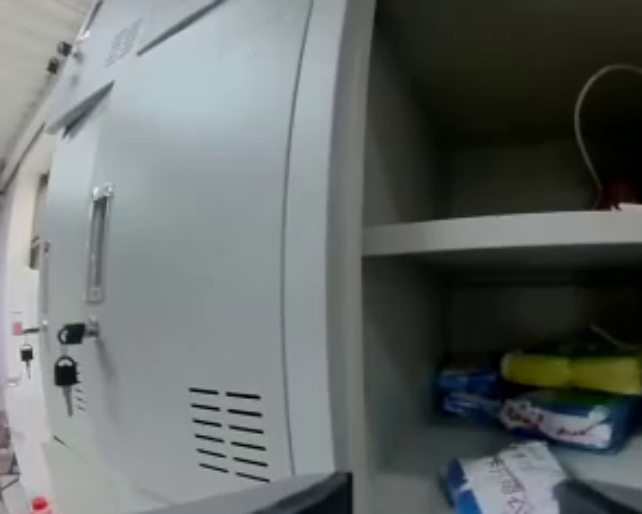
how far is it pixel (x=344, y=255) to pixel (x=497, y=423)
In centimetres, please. Around 32.6 cm, point to point.
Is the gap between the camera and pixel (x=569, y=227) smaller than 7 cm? no
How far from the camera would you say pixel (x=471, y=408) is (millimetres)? Its depth is about 380 mm.
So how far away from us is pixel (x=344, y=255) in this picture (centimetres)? Its depth is about 19.6 cm.
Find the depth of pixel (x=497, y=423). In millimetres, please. The depth is 339 mm.
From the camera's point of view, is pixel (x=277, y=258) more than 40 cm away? no
